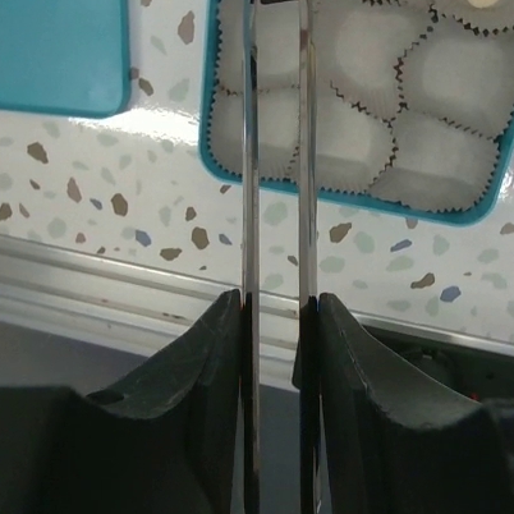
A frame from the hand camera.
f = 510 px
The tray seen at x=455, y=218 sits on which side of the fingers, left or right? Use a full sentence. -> Aligning the TCP with the tray seen at x=455, y=218 requires a shift to the right.
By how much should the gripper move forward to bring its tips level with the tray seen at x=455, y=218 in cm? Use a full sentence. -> Only counting the approach direction, the tray seen at x=455, y=218 is forward of the fingertip plane by 13.3 centimeters.
